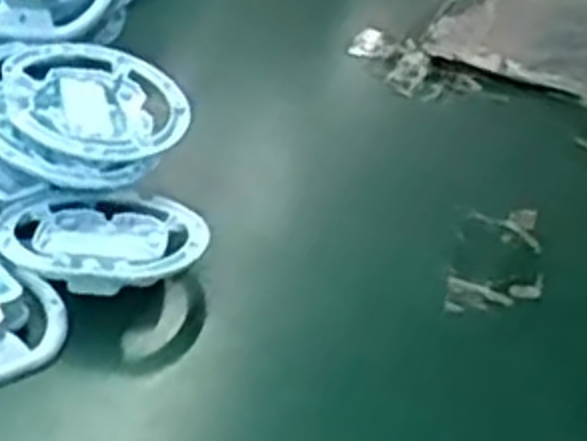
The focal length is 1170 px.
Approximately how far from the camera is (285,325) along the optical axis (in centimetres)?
58.7

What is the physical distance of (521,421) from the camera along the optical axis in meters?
0.534

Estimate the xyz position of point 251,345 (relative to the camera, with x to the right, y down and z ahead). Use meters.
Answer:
(-0.021, 0.061, 0.571)

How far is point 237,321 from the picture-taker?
59.3 centimetres

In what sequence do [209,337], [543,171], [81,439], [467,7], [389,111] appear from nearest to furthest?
[81,439] → [209,337] → [543,171] → [389,111] → [467,7]

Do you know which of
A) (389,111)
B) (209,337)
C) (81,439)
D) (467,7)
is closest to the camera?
(81,439)

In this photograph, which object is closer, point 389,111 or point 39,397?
point 39,397

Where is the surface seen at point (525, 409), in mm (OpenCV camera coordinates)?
(103, 85, 542)

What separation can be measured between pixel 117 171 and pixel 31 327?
0.101 meters

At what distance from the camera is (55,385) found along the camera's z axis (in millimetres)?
526

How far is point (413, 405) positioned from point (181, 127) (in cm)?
20.8

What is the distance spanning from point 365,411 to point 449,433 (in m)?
0.037

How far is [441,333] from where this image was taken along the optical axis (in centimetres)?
59.2

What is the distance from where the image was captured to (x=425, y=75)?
81.4 centimetres

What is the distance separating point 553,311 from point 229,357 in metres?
0.167

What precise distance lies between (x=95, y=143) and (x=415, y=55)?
29.6 centimetres

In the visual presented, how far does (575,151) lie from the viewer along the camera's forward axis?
731 mm

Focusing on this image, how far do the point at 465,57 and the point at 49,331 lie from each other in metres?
0.396

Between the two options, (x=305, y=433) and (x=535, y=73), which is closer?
(x=305, y=433)

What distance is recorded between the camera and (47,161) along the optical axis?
61.3 cm

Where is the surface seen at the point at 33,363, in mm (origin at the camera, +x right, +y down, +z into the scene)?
(-120, 67, 532)

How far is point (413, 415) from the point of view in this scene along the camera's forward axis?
525 millimetres

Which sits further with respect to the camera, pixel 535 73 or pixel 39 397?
pixel 535 73
